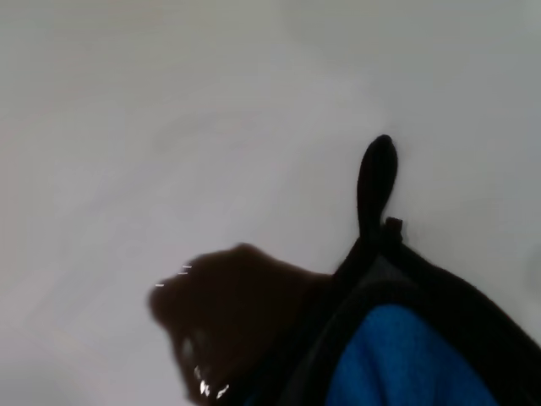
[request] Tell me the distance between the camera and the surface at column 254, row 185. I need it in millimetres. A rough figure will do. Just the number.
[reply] 238
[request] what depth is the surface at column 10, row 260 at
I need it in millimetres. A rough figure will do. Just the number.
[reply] 234
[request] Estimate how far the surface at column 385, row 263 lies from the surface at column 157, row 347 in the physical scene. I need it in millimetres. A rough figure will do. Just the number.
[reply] 105
